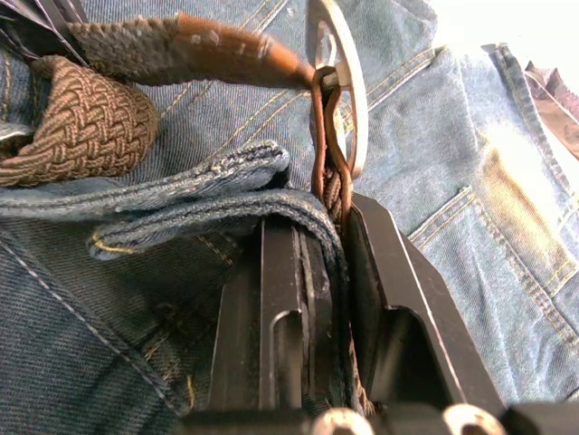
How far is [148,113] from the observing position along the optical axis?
121mm

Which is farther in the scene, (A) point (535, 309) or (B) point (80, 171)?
(A) point (535, 309)

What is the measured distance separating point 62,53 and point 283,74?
0.081m

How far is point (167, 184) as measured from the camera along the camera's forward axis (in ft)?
0.225

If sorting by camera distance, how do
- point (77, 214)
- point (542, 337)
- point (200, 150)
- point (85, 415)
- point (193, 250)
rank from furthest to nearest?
point (542, 337), point (200, 150), point (193, 250), point (85, 415), point (77, 214)

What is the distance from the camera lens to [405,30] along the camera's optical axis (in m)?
0.265

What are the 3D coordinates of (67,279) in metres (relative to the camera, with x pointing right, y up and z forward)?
(-0.064, -0.019, 0.100)

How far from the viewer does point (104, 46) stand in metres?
0.105

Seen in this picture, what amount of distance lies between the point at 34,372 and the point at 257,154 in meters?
0.083

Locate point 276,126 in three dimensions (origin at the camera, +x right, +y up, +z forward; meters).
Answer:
(-0.008, 0.045, 0.184)

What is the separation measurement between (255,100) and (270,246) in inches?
5.25

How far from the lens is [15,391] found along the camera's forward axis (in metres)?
0.088

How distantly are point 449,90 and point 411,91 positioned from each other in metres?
0.039

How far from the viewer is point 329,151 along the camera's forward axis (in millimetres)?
83

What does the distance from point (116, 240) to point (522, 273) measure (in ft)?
0.925

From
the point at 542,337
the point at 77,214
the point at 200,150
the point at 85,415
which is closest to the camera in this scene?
the point at 77,214

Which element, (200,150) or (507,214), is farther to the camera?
(507,214)

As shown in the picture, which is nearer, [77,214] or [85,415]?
[77,214]

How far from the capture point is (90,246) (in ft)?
0.249

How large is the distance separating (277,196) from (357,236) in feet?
0.060

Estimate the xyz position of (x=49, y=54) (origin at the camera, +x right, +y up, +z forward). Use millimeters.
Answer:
(-80, 52, 116)

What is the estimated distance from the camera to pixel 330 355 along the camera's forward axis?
0.066 meters

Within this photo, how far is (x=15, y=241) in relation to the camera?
3.70 inches
